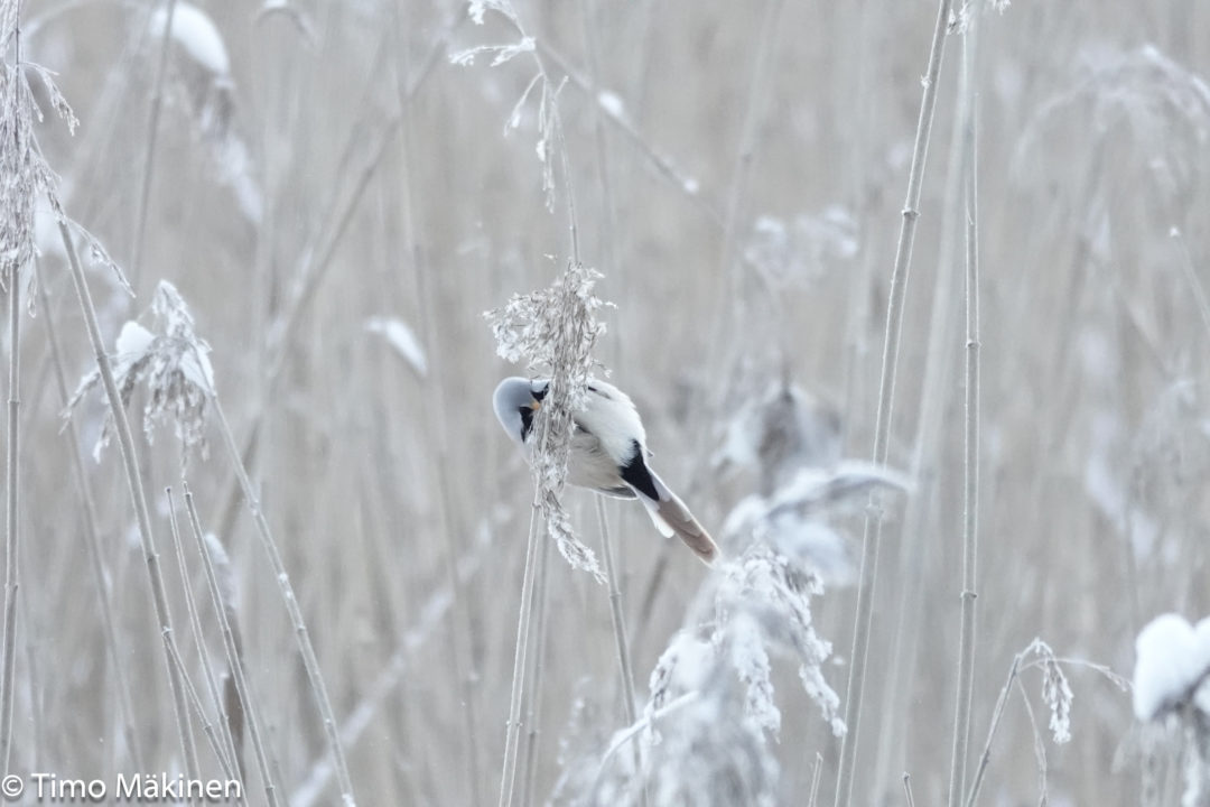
Set the gripper width for the bird: how wide is it? Give it in centimeters. 5.7
Quick check: width of the thin vertical stem at x=137, y=498? Give it in centimeters. 0.5
Give me the depth of the thin vertical stem at x=137, y=498. Give it in centimeters. 93.9
How long is the bird please? Give it in centimeters. 16.3
Give me the depth of the bird. Give it in centimeters. 114.1
